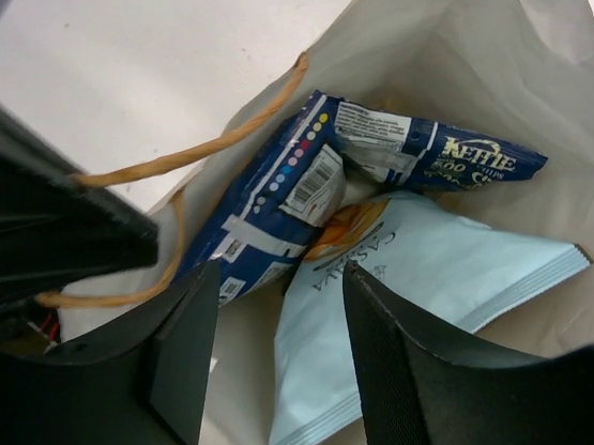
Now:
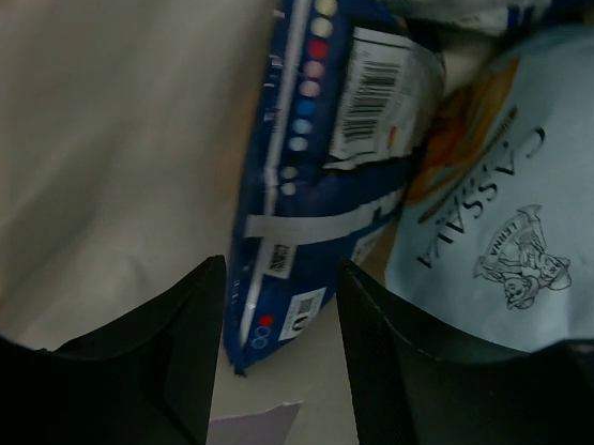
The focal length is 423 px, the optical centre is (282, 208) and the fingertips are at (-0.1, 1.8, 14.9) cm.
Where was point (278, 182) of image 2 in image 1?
[253, 203]
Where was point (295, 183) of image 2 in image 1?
[261, 207]
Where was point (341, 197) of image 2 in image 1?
[280, 231]
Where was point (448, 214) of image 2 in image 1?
[336, 266]
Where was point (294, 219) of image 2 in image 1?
[253, 227]
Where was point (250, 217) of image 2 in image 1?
[231, 215]
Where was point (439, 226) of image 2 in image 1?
[329, 271]
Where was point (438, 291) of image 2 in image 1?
[321, 304]
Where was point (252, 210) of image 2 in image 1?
[234, 211]
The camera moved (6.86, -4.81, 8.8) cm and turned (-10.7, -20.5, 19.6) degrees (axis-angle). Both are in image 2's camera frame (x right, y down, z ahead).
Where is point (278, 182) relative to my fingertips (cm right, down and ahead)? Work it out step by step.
Match in image 1: (253, 203)
Lens distortion: small
Corrected for the turn = (253, 203) rotated by (10.7, 20.5, -19.6) degrees = (392, 106)
Parallax in x = 392 - 278 = 114 px
Pixels from centre = 392 - 282 = 110 px
Depth = (focal length * move right - pixels from centre * move ahead) / parallax = (423 * 6.86 - 110 * 8.8) / 114 = (2901.78 - 968) / 114 = 1933.78 / 114 = 17.0 cm
Right of the camera = (x - centre x) * depth / focal length = (278 - 282) * 17.0 / 423 = -0.2 cm
Down from the camera = (y - centre y) * depth / focal length = (182 - 208) * 17.0 / 423 = -1.0 cm
From the fingertips = (right, down, depth) - fingertips = (-0.2, -1.0, 17.0) - (-0.1, 1.8, 14.9) = (-0.1, -2.8, 2.1) cm
Between the fingers? no
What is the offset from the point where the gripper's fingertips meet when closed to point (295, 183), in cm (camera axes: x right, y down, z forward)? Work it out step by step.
Match in image 1: (261, 207)
Lens distortion: small
Corrected for the turn = (261, 207) rotated by (10.7, 20.5, -19.6) degrees = (402, 106)
Parallax in x = 402 - 295 = 107 px
Pixels from centre = 402 - 282 = 120 px
Depth = (focal length * move right - pixels from centre * move ahead) / parallax = (423 * 6.86 - 120 * 8.8) / 107 = (2901.78 - 1056) / 107 = 1845.78 / 107 = 17.3 cm
Right of the camera = (x - centre x) * depth / focal length = (295 - 282) * 17.3 / 423 = 0.5 cm
Down from the camera = (y - centre y) * depth / focal length = (183 - 208) * 17.3 / 423 = -1.0 cm
From the fingertips = (right, down, depth) - fingertips = (0.5, -1.0, 17.3) - (-0.1, 1.8, 14.9) = (0.6, -2.8, 2.4) cm
Between the fingers? no
